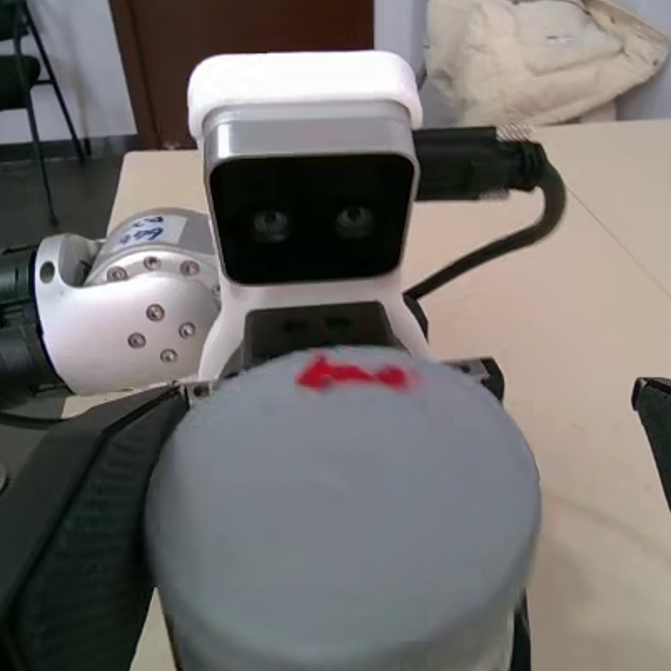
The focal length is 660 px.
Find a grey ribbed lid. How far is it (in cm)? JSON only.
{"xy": [343, 529], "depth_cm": 7.1}
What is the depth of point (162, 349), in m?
0.217
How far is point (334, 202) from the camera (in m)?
0.130
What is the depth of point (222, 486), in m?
0.077
